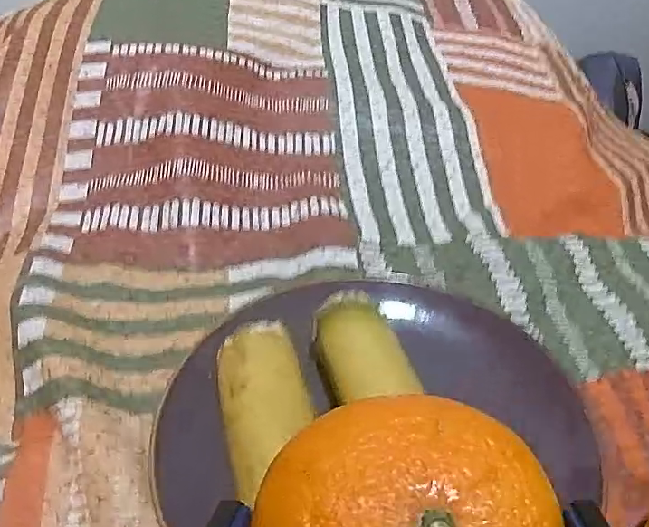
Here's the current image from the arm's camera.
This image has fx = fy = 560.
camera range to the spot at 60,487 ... 8.2 inches
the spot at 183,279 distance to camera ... 12.2 inches
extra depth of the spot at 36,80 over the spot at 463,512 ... 10.7 inches
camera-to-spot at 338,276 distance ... 12.1 inches
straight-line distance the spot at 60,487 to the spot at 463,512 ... 7.5 inches
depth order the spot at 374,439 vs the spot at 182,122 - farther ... the spot at 182,122
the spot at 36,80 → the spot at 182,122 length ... 5.1 inches
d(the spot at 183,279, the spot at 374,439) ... 8.9 inches
